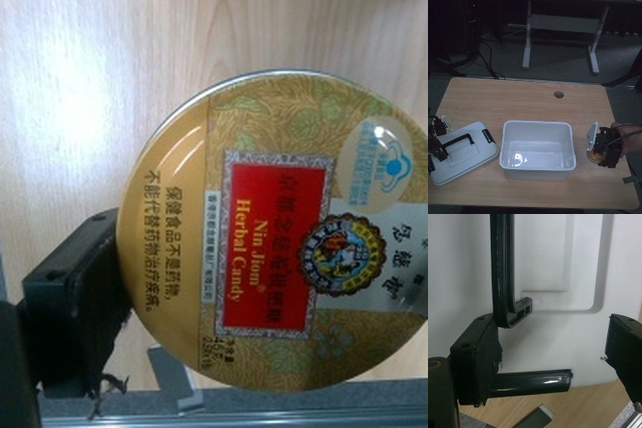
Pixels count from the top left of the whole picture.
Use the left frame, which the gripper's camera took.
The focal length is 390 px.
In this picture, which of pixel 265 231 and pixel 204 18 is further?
pixel 204 18

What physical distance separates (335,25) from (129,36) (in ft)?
0.36

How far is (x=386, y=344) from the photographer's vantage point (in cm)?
7.9

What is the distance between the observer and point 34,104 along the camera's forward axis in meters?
0.21

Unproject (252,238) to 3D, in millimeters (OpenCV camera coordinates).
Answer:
(7, 5, 73)

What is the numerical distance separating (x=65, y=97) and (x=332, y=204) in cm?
18.2

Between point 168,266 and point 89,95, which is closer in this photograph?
point 168,266

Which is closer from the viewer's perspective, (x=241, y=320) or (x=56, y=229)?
(x=241, y=320)

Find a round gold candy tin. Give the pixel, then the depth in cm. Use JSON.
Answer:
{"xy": [278, 222], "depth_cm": 7.2}

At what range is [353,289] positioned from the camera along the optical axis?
0.07 meters

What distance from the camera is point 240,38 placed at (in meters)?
0.20

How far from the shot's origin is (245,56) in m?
0.21

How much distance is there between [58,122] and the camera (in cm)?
21.3

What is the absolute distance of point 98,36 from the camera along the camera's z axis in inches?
7.91

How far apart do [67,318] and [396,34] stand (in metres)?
0.22

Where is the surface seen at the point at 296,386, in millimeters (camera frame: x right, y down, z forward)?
(18, 37, 83)

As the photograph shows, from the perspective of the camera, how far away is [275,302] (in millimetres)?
77
